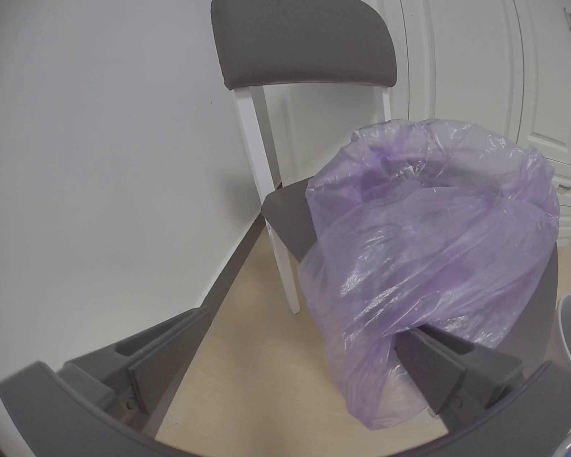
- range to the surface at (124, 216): 33.3 centimeters
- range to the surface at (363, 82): 28.4 centimeters
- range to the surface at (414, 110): 37.4 centimeters
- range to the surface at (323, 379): 40.3 centimeters
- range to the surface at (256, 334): 54.5 centimeters
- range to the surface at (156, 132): 38.0 centimeters
